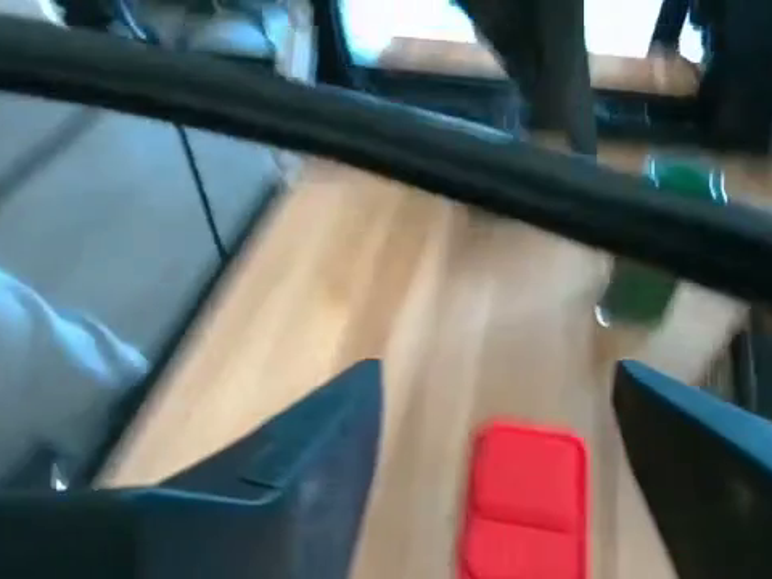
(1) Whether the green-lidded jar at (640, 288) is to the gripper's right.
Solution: yep
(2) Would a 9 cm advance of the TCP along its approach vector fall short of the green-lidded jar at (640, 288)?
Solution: yep
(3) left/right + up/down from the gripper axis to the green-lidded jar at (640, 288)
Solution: right 11.0 cm, down 5.8 cm
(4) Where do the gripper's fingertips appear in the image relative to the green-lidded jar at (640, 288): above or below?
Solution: below
